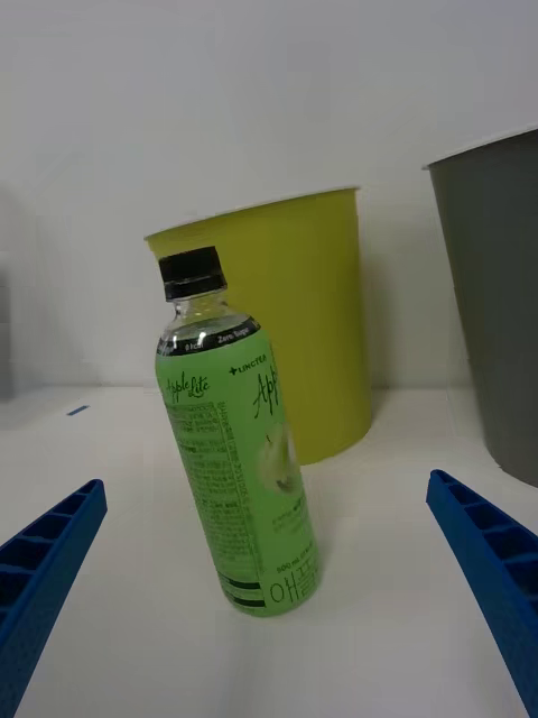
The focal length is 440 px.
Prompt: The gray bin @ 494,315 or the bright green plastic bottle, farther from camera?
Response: the gray bin

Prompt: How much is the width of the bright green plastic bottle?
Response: 5.9 centimeters

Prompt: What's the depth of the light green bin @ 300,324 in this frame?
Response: 35.9 centimeters

